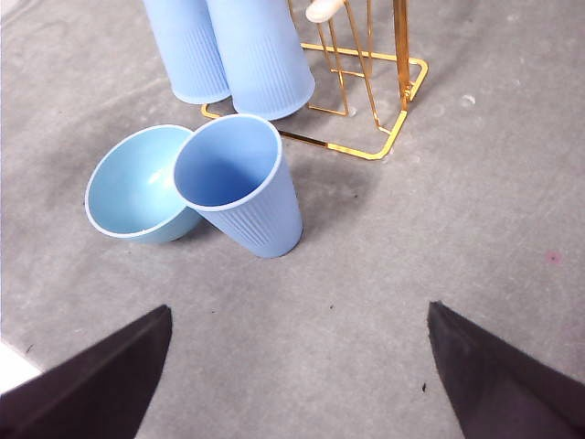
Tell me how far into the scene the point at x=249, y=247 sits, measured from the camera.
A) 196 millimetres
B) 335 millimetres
B
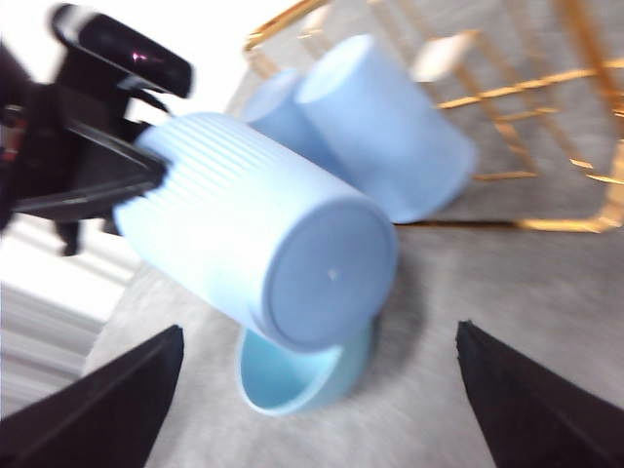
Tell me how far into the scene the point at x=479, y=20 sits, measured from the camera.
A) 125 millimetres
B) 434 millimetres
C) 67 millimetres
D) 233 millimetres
B
